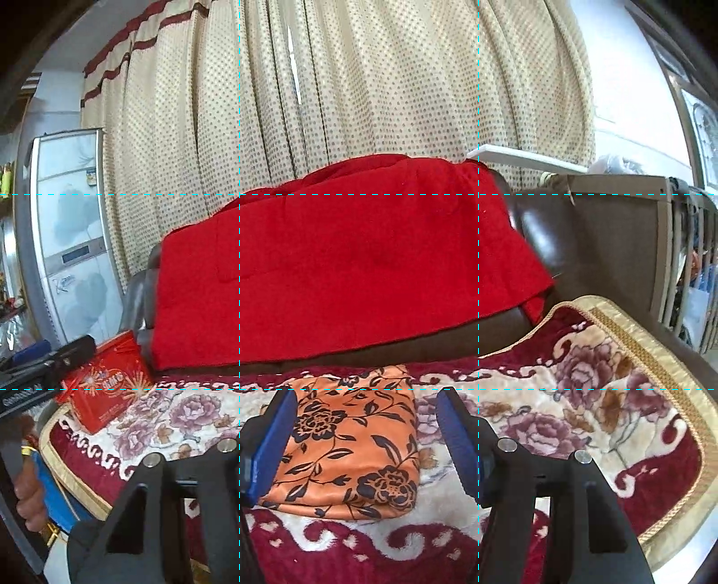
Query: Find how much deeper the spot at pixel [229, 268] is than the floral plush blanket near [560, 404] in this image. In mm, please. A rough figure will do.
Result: 417 mm.
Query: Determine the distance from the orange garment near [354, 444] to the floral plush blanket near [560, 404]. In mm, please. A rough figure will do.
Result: 353 mm.
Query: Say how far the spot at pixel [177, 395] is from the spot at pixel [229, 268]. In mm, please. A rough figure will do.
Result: 415 mm.
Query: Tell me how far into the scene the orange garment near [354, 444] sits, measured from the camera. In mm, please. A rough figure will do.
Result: 308 mm.
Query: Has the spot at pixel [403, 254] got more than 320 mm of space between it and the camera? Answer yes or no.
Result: Yes.
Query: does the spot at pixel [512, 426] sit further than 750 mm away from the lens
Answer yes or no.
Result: No.
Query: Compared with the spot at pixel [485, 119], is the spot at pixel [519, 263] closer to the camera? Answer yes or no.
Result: Yes.
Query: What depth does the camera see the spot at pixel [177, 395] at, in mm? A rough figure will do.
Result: 585 mm.
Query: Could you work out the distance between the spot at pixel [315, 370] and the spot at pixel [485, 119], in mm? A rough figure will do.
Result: 954 mm.
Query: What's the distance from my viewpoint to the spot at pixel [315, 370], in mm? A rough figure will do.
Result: 622 mm.
